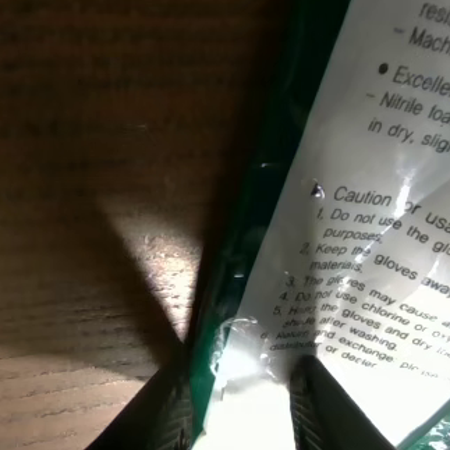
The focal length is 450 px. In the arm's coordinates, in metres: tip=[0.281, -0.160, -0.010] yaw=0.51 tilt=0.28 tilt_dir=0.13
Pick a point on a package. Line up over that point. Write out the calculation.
Package: at (449, 259)
Spot straight below the gripper: (233, 379)
Offset right in the image ≈ 0.038 m
Offset up in the image ≈ 0.030 m
Image right, in the arm's axes = (cos(yaw), sin(yaw)) = (cos(0.51), sin(0.51)) = (0.873, 0.488)
Image up, in the arm's axes = (-sin(yaw), cos(yaw)) = (-0.488, 0.873)
Move = offset right · image right + offset up · image up = 0.038 · (0.873, 0.488) + 0.030 · (-0.488, 0.873) = (0.019, 0.045) m
Goal = tip + move = (0.281, -0.160) + (0.019, 0.045) = (0.300, -0.115) m
Length of the move = √(0.019² + 0.045²) = 0.049 m
Already lined up (within 0.02 m)? 0.049 ≥ 0.02, so no
